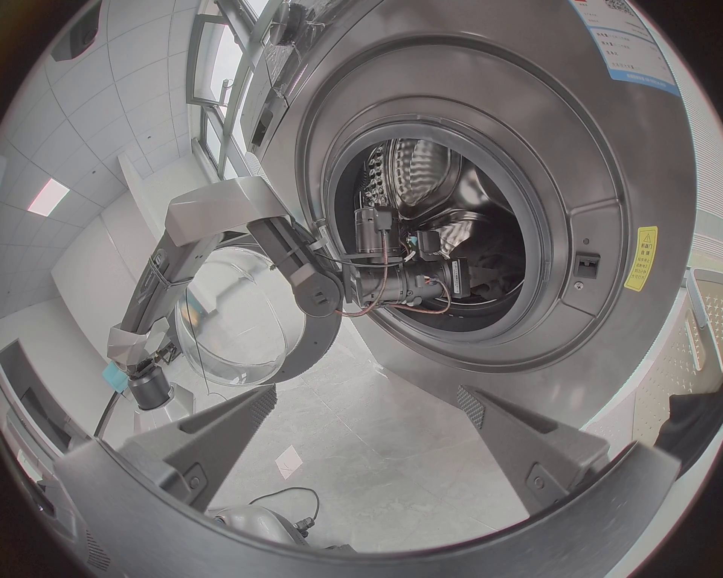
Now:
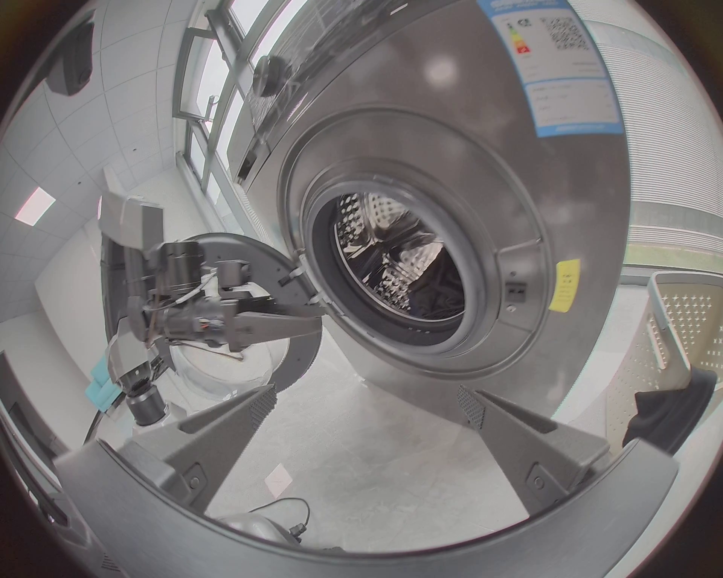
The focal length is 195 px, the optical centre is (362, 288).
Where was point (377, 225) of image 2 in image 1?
[403, 201]
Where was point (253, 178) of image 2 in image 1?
[268, 141]
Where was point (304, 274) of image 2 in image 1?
[323, 248]
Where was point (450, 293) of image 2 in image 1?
[489, 273]
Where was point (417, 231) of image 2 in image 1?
[447, 208]
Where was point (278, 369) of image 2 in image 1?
[292, 353]
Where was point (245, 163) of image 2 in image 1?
[260, 126]
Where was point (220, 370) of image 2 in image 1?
[230, 350]
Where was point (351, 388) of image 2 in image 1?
[369, 376]
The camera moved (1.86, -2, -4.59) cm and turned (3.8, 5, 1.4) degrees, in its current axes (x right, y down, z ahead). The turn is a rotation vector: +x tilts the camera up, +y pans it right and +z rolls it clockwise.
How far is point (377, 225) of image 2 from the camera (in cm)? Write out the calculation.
Same point in image 1: (403, 201)
Lens distortion: small
With the camera's turn undone = (403, 201) rotated by (-3.8, -5, -1.4) degrees = (383, 216)
Shift in y = 216 − 225 = -9 px, too small to triangulate
Depth by eye ≈ 61.8 cm
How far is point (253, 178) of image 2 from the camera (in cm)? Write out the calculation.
Same point in image 1: (268, 141)
Lens distortion: too large to triangulate
Depth by eye ≈ 32.3 cm
